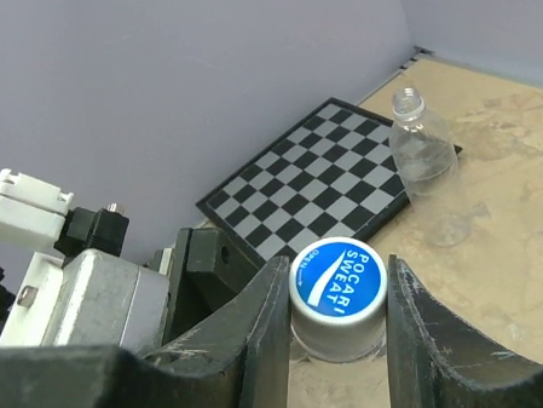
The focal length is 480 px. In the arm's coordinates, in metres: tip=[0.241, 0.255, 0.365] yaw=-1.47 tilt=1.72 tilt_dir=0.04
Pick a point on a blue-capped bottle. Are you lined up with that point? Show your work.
Blue-capped bottle: pixel (333, 308)
Spot straight below the gripper: (340, 269)
Offset right in the image ≈ 0.002 m
Offset up in the image ≈ -0.021 m
Image right, in the arm's axes = (cos(yaw), sin(yaw)) = (cos(-1.47), sin(-1.47)) = (0.101, -0.995)
Image up, in the arm's axes = (-sin(yaw), cos(yaw)) = (0.995, 0.101)
Move = offset right · image right + offset up · image up = 0.002 · (0.101, -0.995) + (-0.021) · (0.995, 0.101) = (-0.021, -0.004) m
Goal = tip + move = (0.241, 0.255) + (-0.021, -0.004) = (0.220, 0.251) m
Length of the move = √((-0.021)² + (-0.004)²) = 0.021 m
Lined up (within 0.02 m)? 0.021 ≥ 0.02, so no
